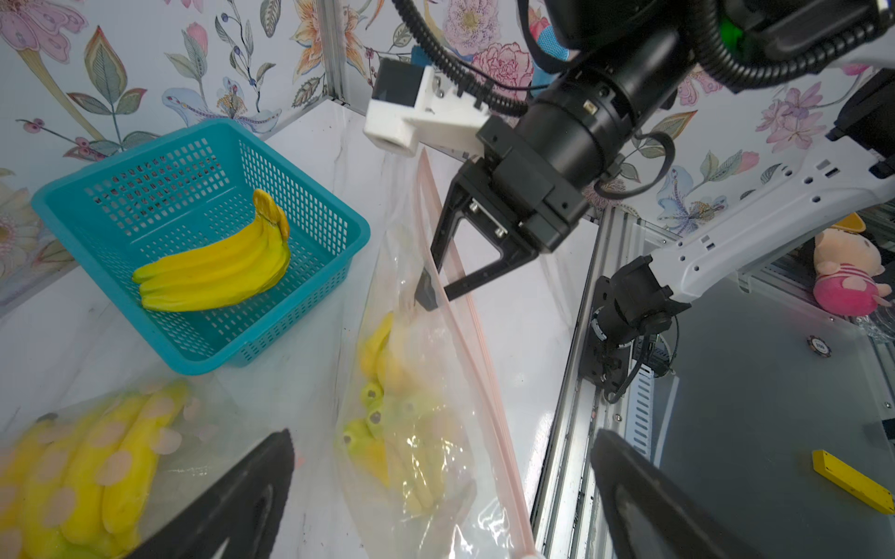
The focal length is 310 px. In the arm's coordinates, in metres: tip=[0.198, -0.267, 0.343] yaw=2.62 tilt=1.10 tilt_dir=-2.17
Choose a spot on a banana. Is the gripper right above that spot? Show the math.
Banana: pixel (126, 495)
Going straight down, the gripper lands at: (400, 498)
Gap right in the picture ≈ -0.235 m
Gap up in the picture ≈ -0.001 m
Picture right, in the arm's axes = (cos(yaw), sin(yaw)) = (cos(2.62), sin(2.62)) = (-0.867, 0.498)
Picture up, in the arm's axes = (-sin(yaw), cos(yaw)) = (-0.498, -0.867)
Move = gap right × picture right + gap up × picture up = -0.235 × (-0.867, 0.498) + (-0.001) × (-0.498, -0.867) = (0.204, -0.116) m
Target = tip + move = (0.198, -0.267) + (0.204, -0.116) = (0.402, -0.383) m
Distance to move = √(0.204² + (-0.116)²) = 0.235 m
Lined up (within 0.02 m)? 0.235 ≥ 0.02, so no
